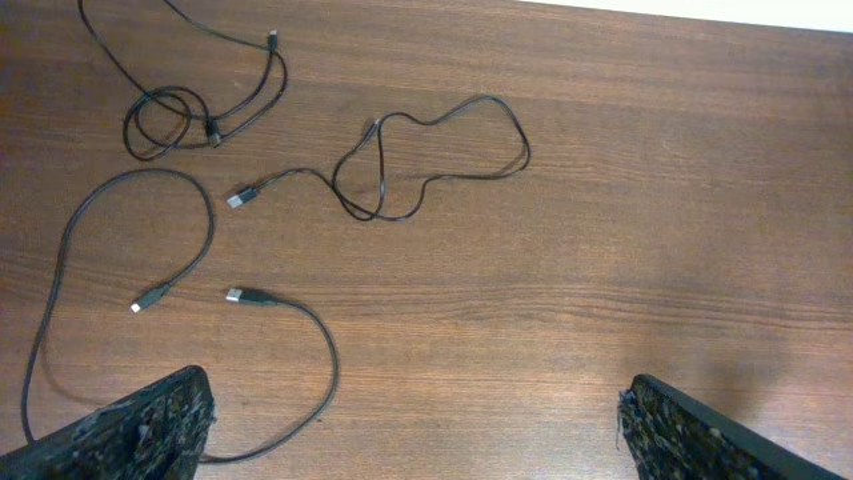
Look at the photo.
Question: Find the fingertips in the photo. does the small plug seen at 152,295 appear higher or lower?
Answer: higher

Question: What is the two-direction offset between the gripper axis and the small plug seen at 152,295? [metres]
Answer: 0.278 m to the left and 0.168 m down

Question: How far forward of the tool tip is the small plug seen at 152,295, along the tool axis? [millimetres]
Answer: 294 mm

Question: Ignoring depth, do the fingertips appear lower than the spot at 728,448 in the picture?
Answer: no

